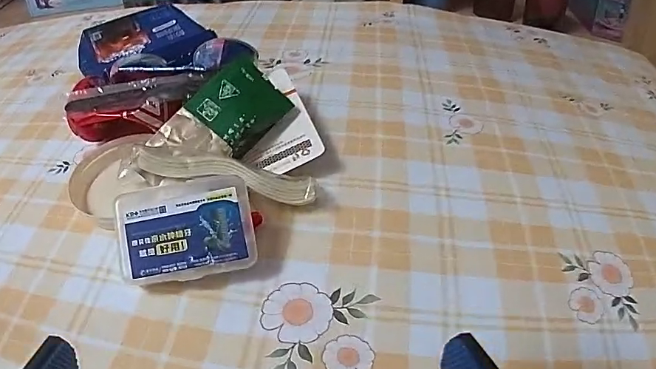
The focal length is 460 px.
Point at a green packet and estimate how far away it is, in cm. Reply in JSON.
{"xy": [237, 102], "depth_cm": 30.5}
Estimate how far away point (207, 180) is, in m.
0.257
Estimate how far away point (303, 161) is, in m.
0.306
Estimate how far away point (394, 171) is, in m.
0.321
